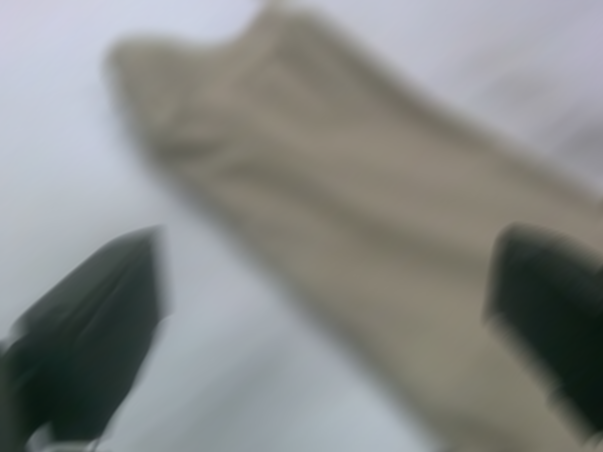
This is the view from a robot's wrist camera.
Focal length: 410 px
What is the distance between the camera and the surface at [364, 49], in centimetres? Around 29.7 cm.
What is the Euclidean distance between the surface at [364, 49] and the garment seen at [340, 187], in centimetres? Around 13.9 cm.
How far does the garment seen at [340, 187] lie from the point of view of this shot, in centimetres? Around 21.2 cm.
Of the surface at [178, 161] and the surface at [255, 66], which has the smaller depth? The surface at [178, 161].
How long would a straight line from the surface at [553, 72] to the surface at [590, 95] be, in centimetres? Around 3.2 cm.
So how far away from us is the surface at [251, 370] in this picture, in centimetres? Around 14.9 cm.
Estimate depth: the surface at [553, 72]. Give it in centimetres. Around 31.8 cm.
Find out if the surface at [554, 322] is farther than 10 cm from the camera No.
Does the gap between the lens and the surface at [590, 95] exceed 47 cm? No.
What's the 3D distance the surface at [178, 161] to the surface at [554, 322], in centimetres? Around 17.9 cm.
